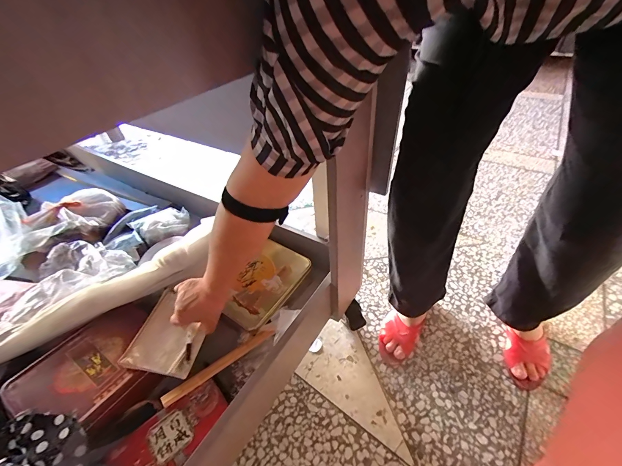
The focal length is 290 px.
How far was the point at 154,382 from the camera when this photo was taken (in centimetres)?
56.0

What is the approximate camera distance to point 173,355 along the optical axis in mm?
552

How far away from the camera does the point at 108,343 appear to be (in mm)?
594

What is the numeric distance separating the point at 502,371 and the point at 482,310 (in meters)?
0.169

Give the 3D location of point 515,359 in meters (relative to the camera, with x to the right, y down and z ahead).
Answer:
(0.476, 0.294, 0.679)

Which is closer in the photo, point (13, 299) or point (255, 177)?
point (255, 177)

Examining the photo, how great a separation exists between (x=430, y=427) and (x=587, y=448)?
1.472 ft

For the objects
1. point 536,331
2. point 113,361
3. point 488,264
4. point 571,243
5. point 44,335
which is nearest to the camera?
point 571,243

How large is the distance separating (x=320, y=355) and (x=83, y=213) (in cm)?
83.7

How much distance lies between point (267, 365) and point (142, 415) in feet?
0.869

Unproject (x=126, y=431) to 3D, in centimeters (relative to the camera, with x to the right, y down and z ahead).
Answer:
(-32.6, 35.2, 51.6)

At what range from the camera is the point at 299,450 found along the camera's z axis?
0.604 m

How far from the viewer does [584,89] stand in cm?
43.5

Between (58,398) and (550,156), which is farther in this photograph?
(550,156)

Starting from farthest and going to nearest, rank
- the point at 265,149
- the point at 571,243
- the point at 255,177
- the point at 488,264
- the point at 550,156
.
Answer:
the point at 550,156
the point at 488,264
the point at 571,243
the point at 255,177
the point at 265,149

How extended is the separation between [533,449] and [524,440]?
0.69 inches

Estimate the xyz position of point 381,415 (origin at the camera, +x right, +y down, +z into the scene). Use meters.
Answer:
(0.153, 0.401, 0.639)

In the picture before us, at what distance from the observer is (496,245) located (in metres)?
0.991

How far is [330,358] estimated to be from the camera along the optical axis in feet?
2.432

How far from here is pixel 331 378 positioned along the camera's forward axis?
0.706 meters

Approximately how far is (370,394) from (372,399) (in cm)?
1.1

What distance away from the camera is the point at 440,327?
78.5 cm

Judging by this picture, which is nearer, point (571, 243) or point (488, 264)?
point (571, 243)
